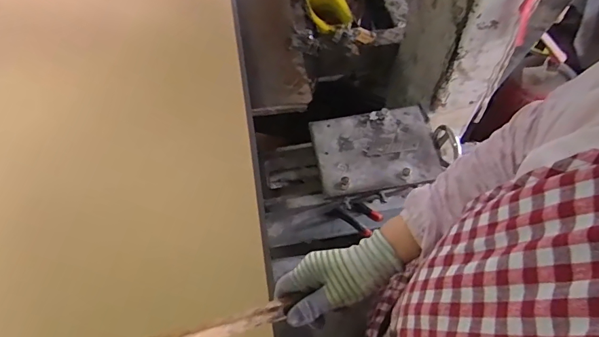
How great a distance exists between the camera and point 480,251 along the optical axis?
0.292 m

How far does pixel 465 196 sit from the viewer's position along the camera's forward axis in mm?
445

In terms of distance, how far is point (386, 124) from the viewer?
751mm

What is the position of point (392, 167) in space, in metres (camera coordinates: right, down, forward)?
(0.154, -0.002, 0.707)

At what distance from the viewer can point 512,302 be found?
0.250 metres

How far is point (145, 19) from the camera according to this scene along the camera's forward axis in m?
1.154

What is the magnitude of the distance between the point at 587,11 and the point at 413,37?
3.035 ft

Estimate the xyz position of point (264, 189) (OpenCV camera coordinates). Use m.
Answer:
(-0.059, 0.036, 0.720)

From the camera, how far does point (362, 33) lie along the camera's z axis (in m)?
0.955

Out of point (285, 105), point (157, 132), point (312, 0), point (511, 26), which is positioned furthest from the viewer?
point (157, 132)

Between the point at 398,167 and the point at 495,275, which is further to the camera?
the point at 398,167

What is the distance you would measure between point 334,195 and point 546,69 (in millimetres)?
775

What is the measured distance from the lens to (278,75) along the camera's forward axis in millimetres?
884

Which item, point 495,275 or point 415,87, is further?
point 415,87

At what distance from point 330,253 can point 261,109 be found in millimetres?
423

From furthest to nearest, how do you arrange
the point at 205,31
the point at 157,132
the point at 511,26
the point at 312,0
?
the point at 157,132 → the point at 205,31 → the point at 312,0 → the point at 511,26

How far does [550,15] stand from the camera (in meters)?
0.764

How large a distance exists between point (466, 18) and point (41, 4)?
1.012m

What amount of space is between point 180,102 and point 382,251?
40.13 inches

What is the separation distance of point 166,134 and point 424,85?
83.9 centimetres

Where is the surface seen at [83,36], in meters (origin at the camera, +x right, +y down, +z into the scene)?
(-0.576, -0.353, 1.146)

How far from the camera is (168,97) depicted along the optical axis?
1.304 meters

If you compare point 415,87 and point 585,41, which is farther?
point 585,41
